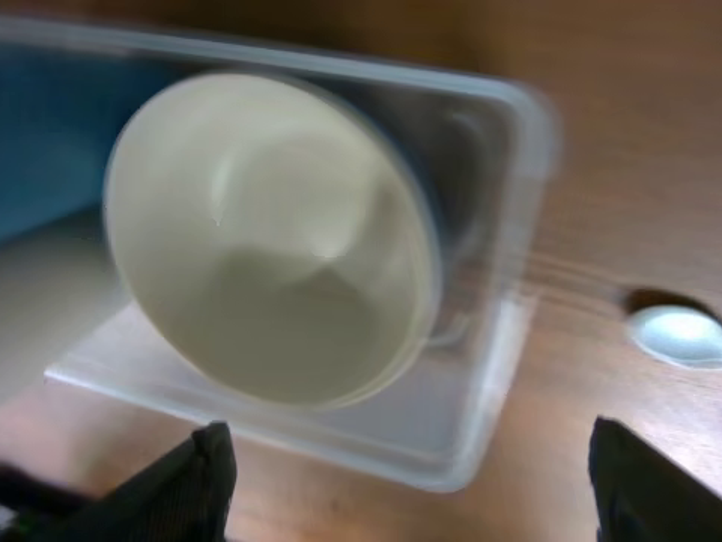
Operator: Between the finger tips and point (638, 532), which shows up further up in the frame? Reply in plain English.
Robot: In the frame, the finger tips appear further up.
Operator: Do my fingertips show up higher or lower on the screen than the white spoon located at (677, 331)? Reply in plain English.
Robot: The fingertips are lower in the picture.
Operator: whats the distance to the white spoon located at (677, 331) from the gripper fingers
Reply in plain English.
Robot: Estimated at 23.9 cm.
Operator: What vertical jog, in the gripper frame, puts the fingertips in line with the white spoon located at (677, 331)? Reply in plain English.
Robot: The up/down offset of the white spoon located at (677, 331) from the tool axis, in the gripper's frame, is 7.5 cm down.
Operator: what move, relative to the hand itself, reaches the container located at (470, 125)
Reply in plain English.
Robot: Roughly 3.6 cm to the right, 3.2 cm up and 20.1 cm forward.
